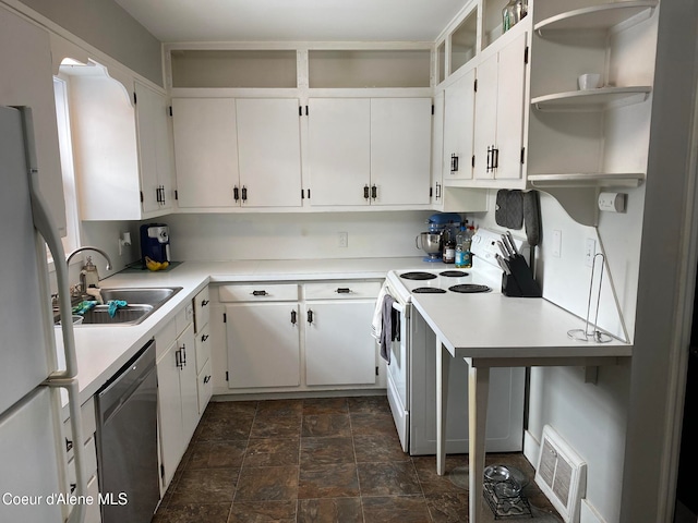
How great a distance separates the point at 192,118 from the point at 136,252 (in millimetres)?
1070

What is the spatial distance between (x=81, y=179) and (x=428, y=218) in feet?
7.91

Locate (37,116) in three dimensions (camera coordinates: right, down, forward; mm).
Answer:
(-1032, -483, 1683)

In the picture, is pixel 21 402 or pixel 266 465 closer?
pixel 21 402

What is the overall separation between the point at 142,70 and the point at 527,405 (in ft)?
9.76

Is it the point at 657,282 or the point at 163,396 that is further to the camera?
the point at 163,396

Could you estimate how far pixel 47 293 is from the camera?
112 centimetres

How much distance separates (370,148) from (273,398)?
1.88 metres

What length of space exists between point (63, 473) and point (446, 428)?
200cm

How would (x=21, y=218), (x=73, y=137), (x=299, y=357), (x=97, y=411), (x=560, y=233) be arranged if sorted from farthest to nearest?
(x=299, y=357), (x=73, y=137), (x=560, y=233), (x=97, y=411), (x=21, y=218)

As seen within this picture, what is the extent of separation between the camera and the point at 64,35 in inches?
82.1

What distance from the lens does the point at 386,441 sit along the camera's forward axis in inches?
117

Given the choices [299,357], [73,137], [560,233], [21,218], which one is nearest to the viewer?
[21,218]

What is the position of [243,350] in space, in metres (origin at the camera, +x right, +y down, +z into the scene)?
(-0.71, 0.60, 3.41)

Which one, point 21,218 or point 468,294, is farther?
point 468,294

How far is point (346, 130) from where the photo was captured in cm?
354

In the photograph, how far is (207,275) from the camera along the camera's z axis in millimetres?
3312

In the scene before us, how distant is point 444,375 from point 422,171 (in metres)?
1.62

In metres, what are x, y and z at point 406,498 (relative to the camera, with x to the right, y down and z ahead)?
(0.28, 1.14, 2.44)

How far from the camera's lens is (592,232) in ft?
6.79

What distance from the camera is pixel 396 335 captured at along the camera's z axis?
2922mm

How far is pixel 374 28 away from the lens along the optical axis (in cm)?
325

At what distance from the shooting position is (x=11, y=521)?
947 mm
